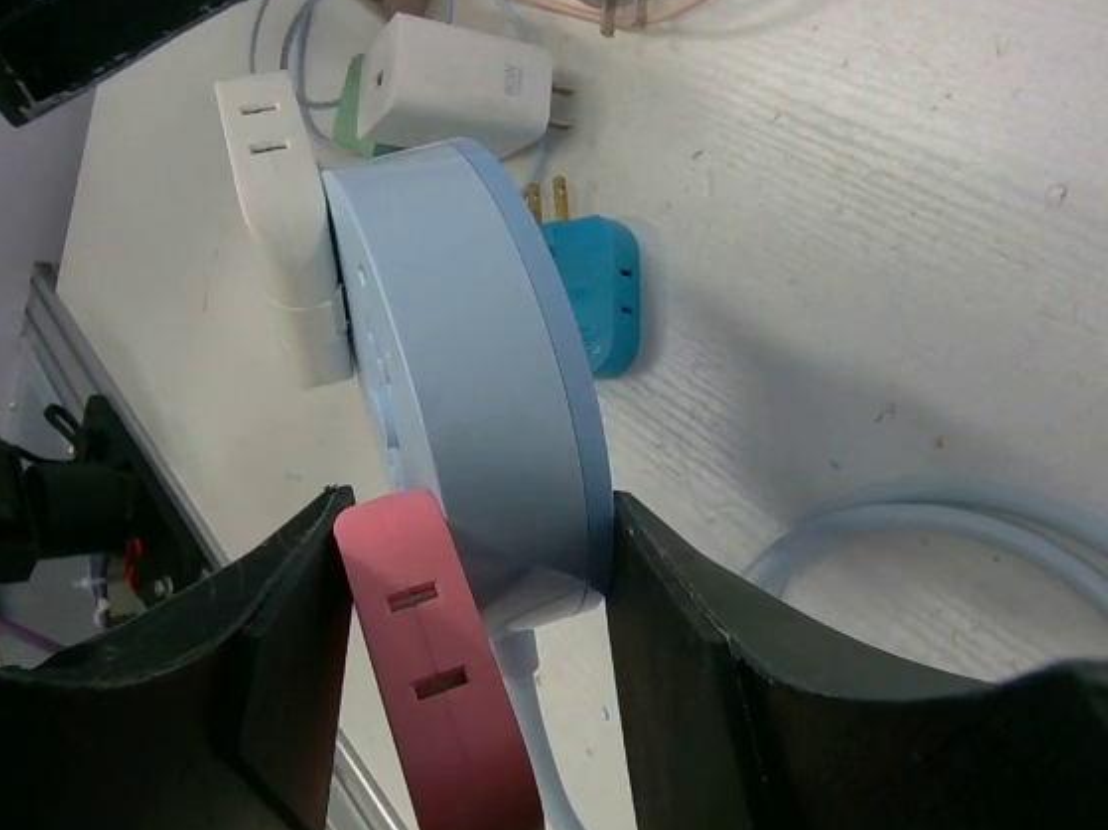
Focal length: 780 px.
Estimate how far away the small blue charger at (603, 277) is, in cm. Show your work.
True size ≈ 5.0 cm
Edge pixels: (583, 220), (633, 360)
Size in pixels = sqrt((633 - 583)^2 + (360 - 220)^2) = 149 px
Depth = focal length * true size / size in pixels = 780 * 5.0 / 149 = 26.2 cm
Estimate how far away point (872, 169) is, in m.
0.21
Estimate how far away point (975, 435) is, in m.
0.20
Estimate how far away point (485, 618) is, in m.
0.13
